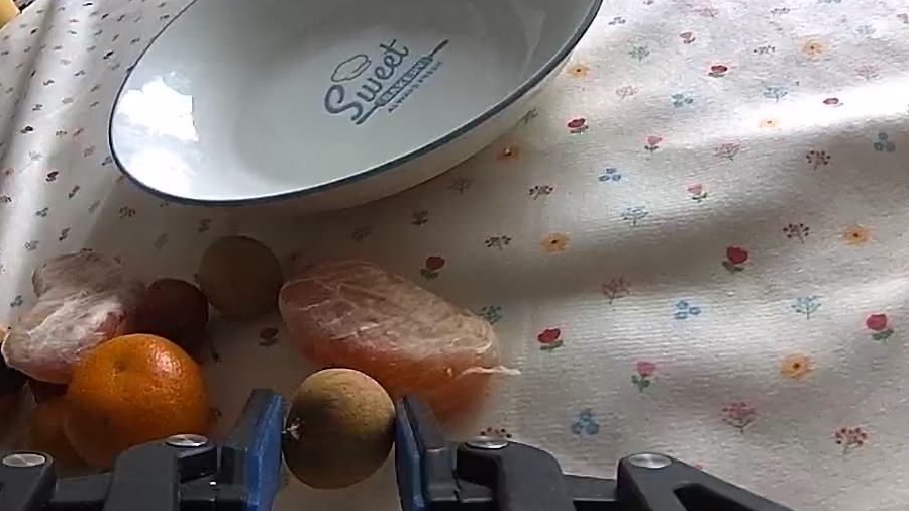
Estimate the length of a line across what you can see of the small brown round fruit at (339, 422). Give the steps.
True size ≈ 2.2 cm
Edges: (331, 489), (346, 369)
Size in pixels = √((346 - 331)² + (489 - 369)²) = 121 px
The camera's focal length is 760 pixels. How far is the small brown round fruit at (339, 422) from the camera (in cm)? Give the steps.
Depth = focal length × true size / size in pixels = 760 × 2.2 / 121 = 13.8 cm
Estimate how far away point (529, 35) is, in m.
0.279
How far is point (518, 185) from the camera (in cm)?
24.1
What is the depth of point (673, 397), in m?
0.169
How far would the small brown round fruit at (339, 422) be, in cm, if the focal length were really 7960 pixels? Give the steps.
Depth = focal length × true size / size in pixels = 7960 × 2.2 / 121 = 144.7 cm
